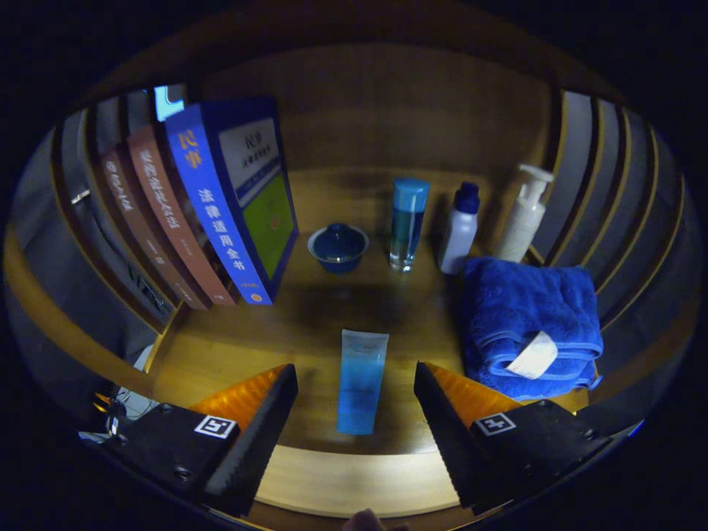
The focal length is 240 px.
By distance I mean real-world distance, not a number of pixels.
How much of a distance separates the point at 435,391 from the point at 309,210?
0.308m

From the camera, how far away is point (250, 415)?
8.0cm

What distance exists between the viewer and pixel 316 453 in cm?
14.5

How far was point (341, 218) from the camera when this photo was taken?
0.346 meters

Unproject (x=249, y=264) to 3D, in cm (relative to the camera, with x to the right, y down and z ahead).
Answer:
(-10.7, -0.2, 23.3)

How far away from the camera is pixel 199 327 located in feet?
0.816

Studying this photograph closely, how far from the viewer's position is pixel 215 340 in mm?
238

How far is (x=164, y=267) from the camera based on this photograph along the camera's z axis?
0.196 meters

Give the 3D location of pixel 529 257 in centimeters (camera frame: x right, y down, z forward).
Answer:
(28.0, -1.9, 31.2)

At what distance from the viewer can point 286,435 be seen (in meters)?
0.159

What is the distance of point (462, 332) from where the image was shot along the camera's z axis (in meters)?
0.230

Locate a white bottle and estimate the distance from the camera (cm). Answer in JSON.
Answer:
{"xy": [459, 230], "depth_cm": 23.5}

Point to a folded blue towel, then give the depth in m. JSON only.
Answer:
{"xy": [529, 325], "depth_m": 0.156}

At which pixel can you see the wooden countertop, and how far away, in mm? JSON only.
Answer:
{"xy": [248, 346], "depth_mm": 234}

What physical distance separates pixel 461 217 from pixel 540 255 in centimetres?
20.3

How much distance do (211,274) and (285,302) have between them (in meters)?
0.097

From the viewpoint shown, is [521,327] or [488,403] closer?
[488,403]

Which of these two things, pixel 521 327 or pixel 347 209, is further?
pixel 347 209

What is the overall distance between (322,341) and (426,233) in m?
0.242

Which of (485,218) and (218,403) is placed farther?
(485,218)

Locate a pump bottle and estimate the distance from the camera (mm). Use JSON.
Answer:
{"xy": [525, 214], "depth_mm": 221}

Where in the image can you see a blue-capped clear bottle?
(408,223)

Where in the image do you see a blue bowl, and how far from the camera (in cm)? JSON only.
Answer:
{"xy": [338, 247], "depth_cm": 28.7}
